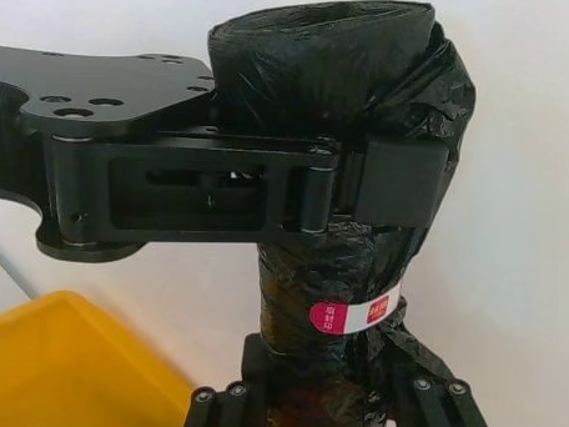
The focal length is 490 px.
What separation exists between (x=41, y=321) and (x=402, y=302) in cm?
29.2

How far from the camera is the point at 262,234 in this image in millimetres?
111

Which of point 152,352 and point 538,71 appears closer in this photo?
point 538,71

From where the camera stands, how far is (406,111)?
0.111 m

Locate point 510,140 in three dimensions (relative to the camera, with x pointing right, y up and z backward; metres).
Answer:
(0.085, 0.027, -0.182)

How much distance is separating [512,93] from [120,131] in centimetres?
14.4

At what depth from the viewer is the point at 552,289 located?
0.598 feet

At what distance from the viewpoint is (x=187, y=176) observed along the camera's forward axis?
0.107 meters

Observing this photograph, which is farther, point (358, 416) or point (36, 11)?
point (36, 11)

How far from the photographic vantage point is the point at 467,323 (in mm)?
206

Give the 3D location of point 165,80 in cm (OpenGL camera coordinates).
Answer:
(-2.7, 3.0, -11.6)

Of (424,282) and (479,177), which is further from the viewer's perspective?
(424,282)

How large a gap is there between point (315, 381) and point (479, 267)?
3.64 inches

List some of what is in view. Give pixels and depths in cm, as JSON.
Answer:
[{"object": "red label", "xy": [350, 314], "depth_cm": 14.0}, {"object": "bag", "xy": [331, 269], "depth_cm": 13.2}]

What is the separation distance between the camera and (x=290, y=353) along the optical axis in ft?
0.484

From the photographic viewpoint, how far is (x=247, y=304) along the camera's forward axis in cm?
28.6

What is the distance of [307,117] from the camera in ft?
0.366

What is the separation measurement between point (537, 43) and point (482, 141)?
3.8 centimetres
